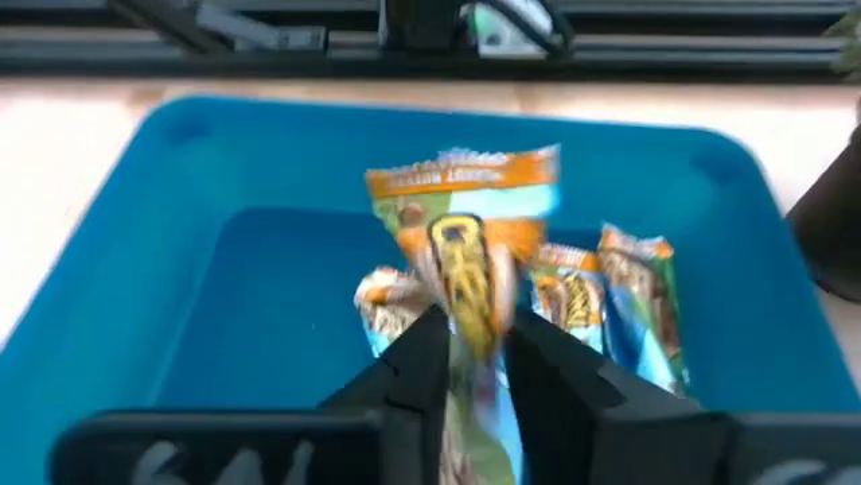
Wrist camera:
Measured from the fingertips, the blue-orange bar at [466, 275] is 1 cm away.
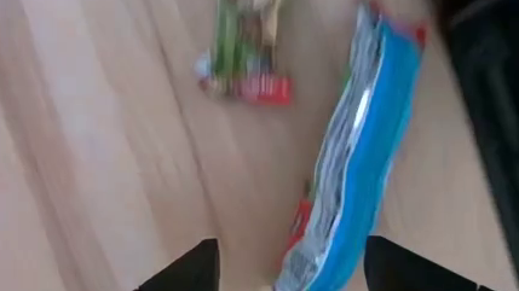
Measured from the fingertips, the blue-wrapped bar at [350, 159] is 4 cm away.
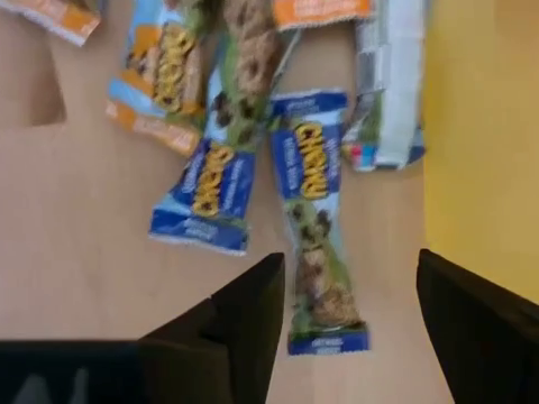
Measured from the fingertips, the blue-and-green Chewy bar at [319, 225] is 6 cm away.
